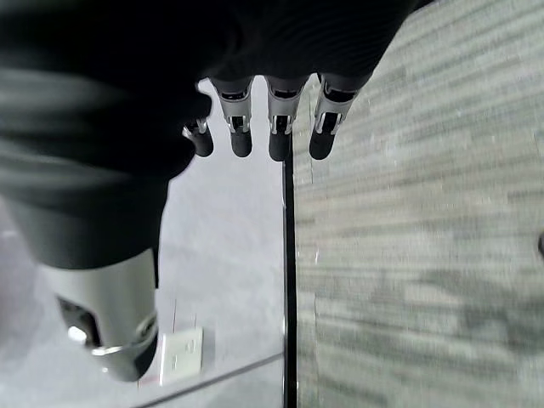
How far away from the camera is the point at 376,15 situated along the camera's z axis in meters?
0.069

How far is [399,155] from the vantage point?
0.708m

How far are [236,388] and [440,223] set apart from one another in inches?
24.34

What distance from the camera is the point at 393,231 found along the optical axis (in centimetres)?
69.1

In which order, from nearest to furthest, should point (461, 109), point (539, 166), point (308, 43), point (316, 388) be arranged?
point (308, 43), point (539, 166), point (461, 109), point (316, 388)

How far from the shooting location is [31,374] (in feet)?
1.274

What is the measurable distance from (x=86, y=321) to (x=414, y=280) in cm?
71.8

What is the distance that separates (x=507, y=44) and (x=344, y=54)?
2.636 ft

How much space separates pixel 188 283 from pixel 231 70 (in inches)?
21.72

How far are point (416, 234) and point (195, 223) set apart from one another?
20.85 inches

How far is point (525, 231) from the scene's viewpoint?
20.52 inches

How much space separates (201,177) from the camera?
627 millimetres

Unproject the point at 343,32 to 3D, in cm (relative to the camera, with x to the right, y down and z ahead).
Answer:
(2.2, -4.9, 7.1)

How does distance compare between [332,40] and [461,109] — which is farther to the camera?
[461,109]

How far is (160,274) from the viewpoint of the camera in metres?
0.539

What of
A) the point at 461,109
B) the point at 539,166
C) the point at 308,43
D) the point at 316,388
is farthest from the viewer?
the point at 316,388

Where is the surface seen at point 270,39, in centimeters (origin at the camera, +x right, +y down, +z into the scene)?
(0.3, -4.6, 6.9)

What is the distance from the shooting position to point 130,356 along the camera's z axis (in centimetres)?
8.1

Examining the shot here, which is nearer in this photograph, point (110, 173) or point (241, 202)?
point (110, 173)

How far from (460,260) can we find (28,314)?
802mm

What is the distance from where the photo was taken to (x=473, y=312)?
557 millimetres

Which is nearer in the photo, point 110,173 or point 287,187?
point 110,173

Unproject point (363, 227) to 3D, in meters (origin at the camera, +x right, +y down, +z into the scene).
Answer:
(0.291, 0.028, 0.745)
